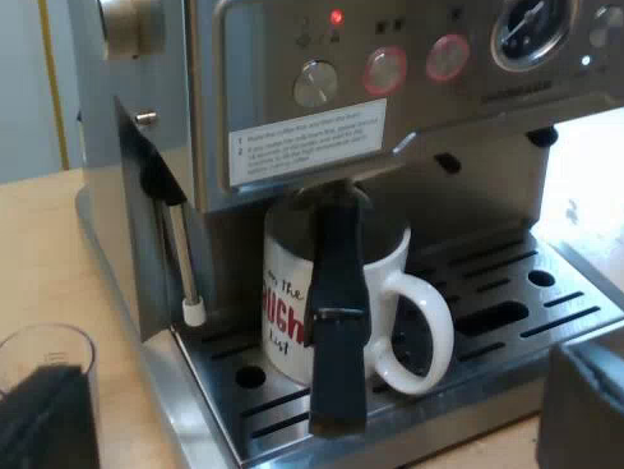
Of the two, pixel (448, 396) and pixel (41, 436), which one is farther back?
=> Pixel (448, 396), by depth.
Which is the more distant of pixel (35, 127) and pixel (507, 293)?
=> Pixel (35, 127), by depth.
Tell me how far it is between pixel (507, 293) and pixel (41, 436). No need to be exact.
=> 0.47 meters
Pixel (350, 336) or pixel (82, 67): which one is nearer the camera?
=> Pixel (350, 336), it seems.
